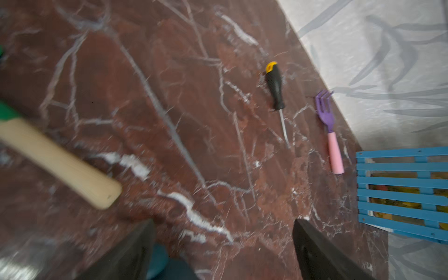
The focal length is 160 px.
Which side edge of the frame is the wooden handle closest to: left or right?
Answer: left
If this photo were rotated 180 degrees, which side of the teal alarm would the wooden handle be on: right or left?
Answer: right
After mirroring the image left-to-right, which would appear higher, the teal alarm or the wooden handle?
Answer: the wooden handle
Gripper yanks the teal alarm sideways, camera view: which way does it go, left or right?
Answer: right
